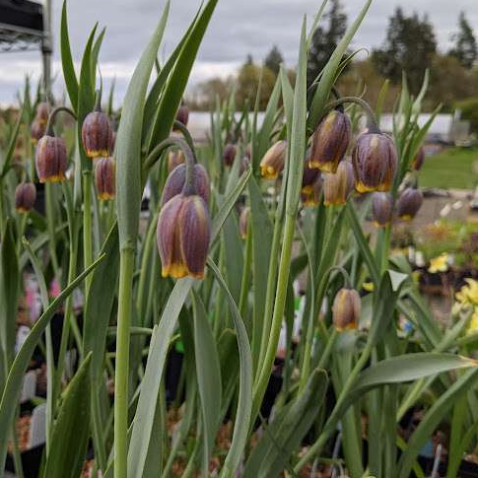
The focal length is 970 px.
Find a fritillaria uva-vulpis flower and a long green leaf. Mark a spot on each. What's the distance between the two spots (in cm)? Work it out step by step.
Fritillaria uva-vulpis flower: at (184, 227), depth ~ 33.9 cm
Long green leaf: at (133, 140), depth ~ 34.0 cm
Gap in the image plane ~ 3.5 cm
Depth gap = 34.0 - 33.9 = 0.1 cm
Straight-line distance = sqrt(gap in the image plane**2 + depth gap**2) = sqrt(3.5**2 + 0.1**2) = 3.5 cm
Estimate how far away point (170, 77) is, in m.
0.346
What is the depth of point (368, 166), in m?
0.395
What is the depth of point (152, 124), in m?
0.349
